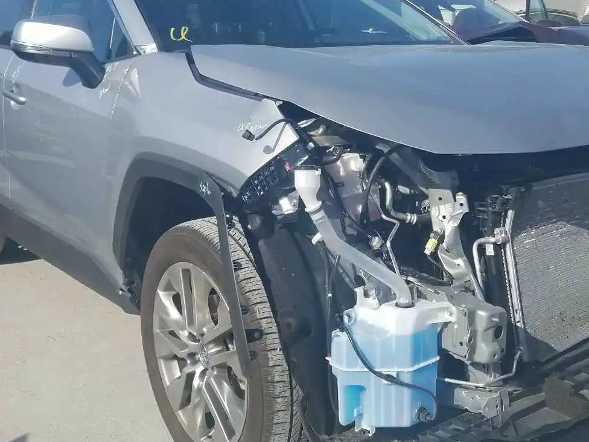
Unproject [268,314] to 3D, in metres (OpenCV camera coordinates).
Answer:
(-0.08, 0.29, 2.63)

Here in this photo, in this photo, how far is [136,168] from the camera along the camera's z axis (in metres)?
3.18

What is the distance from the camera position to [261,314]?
2634 millimetres

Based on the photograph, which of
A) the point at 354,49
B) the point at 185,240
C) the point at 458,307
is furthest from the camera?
the point at 354,49

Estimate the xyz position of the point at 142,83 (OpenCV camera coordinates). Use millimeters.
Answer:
(-591, -535, 3228)

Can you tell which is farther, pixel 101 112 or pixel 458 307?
pixel 101 112

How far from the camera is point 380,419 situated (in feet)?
8.15

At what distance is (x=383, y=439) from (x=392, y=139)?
0.91 m

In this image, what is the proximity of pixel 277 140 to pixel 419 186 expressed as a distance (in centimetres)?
47

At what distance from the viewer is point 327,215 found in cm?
260

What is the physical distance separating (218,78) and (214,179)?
39 cm

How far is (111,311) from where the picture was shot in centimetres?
481

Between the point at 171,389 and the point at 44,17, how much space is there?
212 cm

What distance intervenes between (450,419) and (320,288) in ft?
1.81

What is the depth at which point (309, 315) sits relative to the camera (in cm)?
259

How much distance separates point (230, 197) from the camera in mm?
2718

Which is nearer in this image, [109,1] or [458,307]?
[458,307]

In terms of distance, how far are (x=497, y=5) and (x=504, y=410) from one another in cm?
836

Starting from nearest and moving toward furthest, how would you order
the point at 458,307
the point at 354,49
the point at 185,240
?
the point at 458,307
the point at 185,240
the point at 354,49

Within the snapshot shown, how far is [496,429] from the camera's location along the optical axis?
8.20 ft

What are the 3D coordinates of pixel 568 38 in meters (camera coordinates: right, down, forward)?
(2.78, -1.85, 8.45)

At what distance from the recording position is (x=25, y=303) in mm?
4960

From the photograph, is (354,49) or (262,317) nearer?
(262,317)
